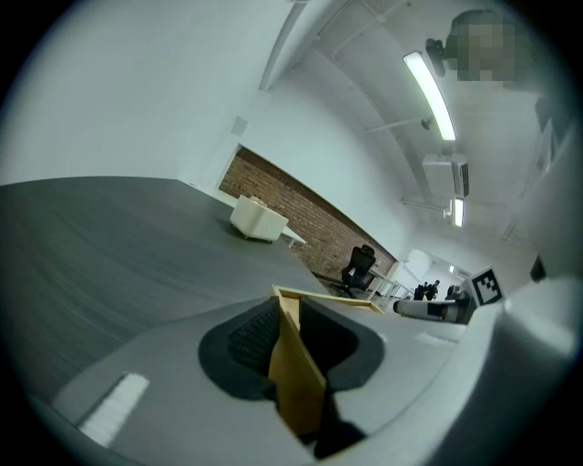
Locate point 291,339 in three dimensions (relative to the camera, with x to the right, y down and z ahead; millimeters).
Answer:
(2, 78, 83)

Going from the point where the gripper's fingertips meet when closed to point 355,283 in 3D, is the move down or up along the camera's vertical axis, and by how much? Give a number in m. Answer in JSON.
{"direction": "down", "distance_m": 0.859}

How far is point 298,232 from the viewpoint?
219.4 cm

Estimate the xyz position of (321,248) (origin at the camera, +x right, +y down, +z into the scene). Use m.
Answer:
(0.580, 0.309, 2.447)

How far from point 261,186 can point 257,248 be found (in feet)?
5.04

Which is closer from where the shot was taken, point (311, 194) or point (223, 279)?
point (223, 279)

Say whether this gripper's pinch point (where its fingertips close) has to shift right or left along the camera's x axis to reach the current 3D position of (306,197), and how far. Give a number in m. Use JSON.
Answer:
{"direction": "right", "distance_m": 0.261}

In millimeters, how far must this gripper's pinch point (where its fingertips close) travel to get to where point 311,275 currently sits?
372

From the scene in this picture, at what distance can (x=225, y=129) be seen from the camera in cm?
109.5

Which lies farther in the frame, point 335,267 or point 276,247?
point 335,267

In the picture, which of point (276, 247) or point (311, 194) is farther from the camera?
point (311, 194)

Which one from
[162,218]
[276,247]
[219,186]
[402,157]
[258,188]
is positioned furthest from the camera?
[402,157]

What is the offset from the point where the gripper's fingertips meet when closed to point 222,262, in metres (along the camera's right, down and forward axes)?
(-0.139, 0.009, 0.142)

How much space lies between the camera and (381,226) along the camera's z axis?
107.50 inches

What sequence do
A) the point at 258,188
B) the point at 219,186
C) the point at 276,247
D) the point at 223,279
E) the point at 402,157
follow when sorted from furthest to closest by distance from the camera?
the point at 402,157 > the point at 258,188 > the point at 219,186 > the point at 276,247 > the point at 223,279

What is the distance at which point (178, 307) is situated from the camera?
0.12 meters

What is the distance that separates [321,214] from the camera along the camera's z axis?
225.1 cm

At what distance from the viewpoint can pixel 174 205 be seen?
13.84 inches

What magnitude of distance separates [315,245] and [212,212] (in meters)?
2.04

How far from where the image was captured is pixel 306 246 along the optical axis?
2.33 m

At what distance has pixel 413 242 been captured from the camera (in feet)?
11.39

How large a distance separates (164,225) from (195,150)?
2.787 ft

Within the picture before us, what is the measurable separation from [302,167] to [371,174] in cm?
142.1

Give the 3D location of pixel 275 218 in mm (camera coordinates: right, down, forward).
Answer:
(-50, -45, 497)

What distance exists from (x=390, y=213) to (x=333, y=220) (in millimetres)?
1592

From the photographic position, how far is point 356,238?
2708 mm

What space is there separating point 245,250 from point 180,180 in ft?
2.60
